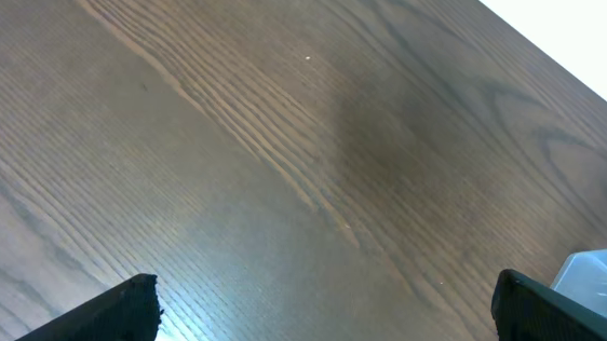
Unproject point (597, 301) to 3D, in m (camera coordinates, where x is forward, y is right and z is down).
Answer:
(0.373, 0.327, 0.146)

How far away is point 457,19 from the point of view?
44.1 cm

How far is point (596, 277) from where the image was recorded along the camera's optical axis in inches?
14.89

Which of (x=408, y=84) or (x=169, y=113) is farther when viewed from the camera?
(x=408, y=84)

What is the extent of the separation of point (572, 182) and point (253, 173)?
0.380m

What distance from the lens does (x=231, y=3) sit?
420 millimetres

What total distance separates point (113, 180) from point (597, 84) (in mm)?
587

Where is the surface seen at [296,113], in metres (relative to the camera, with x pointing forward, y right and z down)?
(0.396, -0.008, -0.064)

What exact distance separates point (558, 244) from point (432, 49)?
10.81 inches

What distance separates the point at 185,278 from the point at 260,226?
0.088m

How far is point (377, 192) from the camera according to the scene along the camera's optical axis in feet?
1.258

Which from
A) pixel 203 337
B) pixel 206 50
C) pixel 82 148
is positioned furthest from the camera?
pixel 206 50

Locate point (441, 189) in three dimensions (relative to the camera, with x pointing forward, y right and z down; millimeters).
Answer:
(390, 156, 21)

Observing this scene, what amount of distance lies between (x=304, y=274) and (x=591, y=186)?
0.362 metres

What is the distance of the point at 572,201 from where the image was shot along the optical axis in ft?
1.315

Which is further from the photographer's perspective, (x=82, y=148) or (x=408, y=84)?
(x=408, y=84)

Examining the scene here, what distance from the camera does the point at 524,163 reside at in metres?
0.406

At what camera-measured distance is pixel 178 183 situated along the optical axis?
36.8 centimetres

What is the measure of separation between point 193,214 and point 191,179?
36mm

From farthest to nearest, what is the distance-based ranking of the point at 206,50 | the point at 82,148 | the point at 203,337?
the point at 206,50, the point at 82,148, the point at 203,337

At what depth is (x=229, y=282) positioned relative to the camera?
0.351 meters

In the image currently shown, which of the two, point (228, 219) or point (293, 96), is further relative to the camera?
point (293, 96)

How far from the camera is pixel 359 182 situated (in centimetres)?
38.4
